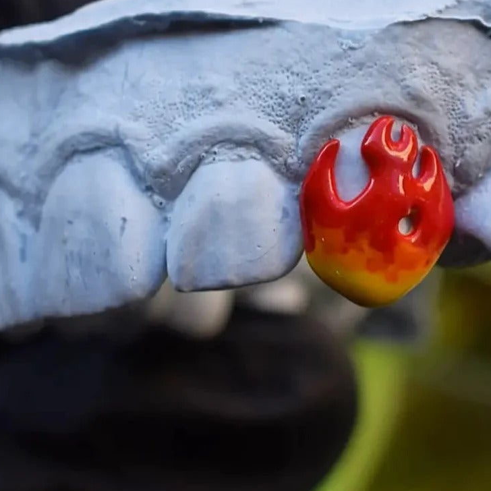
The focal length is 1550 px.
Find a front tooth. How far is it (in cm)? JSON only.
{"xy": [96, 240], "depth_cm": 9.5}
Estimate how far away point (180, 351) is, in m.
0.130
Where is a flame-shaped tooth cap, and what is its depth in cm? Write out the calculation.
Position in the image: (377, 216)
Edges: (349, 298), (409, 127)
Apparent size = √((409 - 349)² + (298 - 127)²) = 181 px
Actual size ≈ 1.0 cm
Depth = focal length × actual size / apparent size = 1550 × 1.0 / 181 = 8.6 cm
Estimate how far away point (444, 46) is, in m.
0.092
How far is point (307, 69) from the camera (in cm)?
9.1
